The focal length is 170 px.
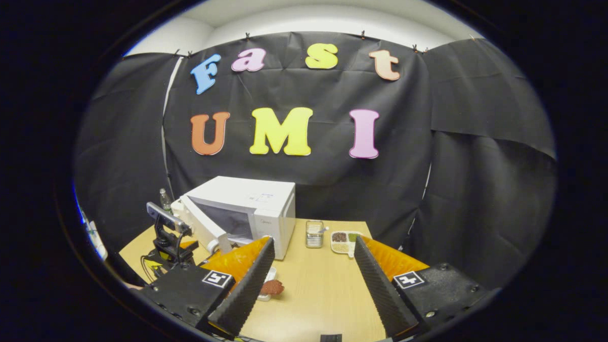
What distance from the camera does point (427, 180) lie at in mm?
789

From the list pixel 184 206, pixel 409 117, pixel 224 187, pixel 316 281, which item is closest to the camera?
pixel 316 281

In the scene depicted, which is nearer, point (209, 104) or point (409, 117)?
point (409, 117)

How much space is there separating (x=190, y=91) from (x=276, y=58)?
658 mm

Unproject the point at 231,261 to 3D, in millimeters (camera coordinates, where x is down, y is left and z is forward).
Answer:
(72, 53, 89)

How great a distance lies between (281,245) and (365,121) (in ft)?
2.61

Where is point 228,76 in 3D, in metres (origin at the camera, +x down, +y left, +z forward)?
(-0.717, 0.508, 0.804)

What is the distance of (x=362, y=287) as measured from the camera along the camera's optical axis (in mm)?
372

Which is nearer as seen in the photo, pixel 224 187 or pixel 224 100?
pixel 224 187

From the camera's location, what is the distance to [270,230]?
47.2cm

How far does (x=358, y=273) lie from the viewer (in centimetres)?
44.3

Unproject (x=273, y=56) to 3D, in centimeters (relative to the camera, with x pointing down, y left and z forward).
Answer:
(-83.5, 20.4, 77.4)

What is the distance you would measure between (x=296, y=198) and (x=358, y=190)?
37.1 centimetres

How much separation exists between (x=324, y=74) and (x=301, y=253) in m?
1.05

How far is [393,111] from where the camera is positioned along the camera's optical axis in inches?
29.58

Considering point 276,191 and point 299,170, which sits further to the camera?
point 299,170

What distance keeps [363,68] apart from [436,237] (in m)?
1.24

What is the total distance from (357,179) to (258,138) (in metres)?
0.64

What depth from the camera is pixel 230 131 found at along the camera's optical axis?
0.90 m

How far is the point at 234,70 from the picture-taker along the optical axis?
0.80 meters

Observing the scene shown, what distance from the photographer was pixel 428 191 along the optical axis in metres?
0.77

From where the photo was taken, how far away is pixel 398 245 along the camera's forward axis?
91.9 centimetres

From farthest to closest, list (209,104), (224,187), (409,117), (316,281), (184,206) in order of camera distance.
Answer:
(209,104), (409,117), (224,187), (184,206), (316,281)
